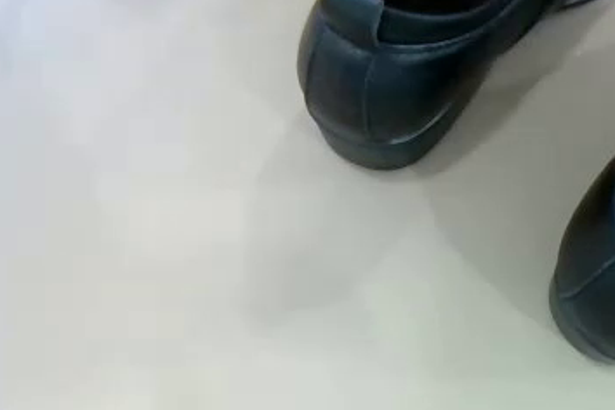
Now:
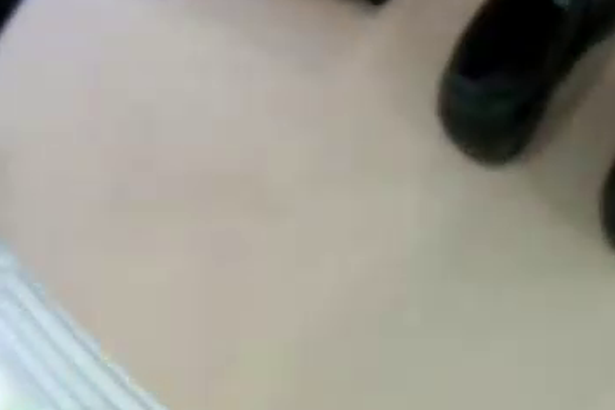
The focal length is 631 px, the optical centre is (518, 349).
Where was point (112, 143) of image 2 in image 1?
out of view
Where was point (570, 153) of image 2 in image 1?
[512, 166]
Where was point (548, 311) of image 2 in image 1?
out of view
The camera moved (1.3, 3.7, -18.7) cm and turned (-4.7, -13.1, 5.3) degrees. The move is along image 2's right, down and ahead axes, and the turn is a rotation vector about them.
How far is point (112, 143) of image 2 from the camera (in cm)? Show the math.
In image 1: out of view, so can't triangulate
Depth by eye ~ 49.6 cm
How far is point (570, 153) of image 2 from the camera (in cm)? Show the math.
In image 1: (512, 166)
Lens distortion: too large to triangulate
Depth by eye ~ 45.4 cm
